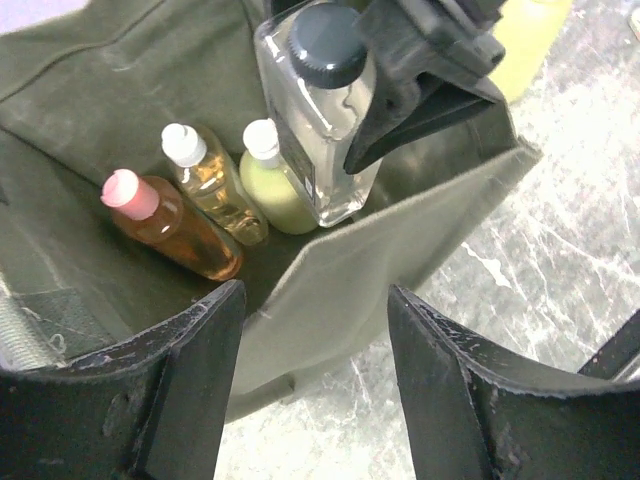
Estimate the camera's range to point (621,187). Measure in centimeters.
43.8 centimeters, roughly.
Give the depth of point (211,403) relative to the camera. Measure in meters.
Looks like 0.106 meters.
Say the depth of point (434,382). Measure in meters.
0.086 meters, roughly.
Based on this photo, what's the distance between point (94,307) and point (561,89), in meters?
It comes to 0.551 meters.
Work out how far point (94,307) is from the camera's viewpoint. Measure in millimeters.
Maybe 213 millimeters.
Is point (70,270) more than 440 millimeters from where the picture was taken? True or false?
False
